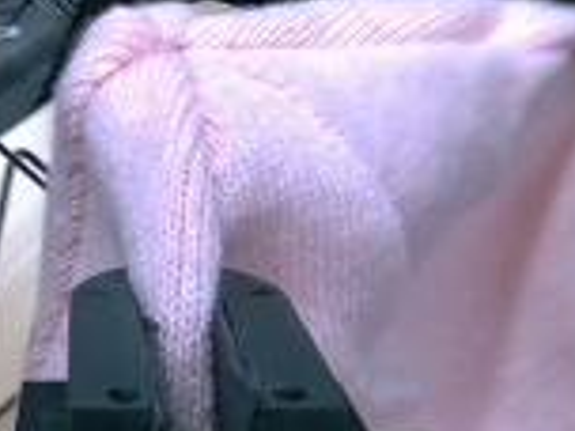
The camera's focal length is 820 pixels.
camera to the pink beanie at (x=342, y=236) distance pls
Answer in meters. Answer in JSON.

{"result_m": 0.124}

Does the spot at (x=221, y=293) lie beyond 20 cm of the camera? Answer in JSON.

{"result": false}

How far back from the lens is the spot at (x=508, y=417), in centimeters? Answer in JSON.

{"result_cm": 19.0}

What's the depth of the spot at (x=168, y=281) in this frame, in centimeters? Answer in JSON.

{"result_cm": 9.6}

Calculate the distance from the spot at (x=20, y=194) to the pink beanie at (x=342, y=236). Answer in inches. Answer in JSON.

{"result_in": 18.6}

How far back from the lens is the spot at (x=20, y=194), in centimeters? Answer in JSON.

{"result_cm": 55.5}

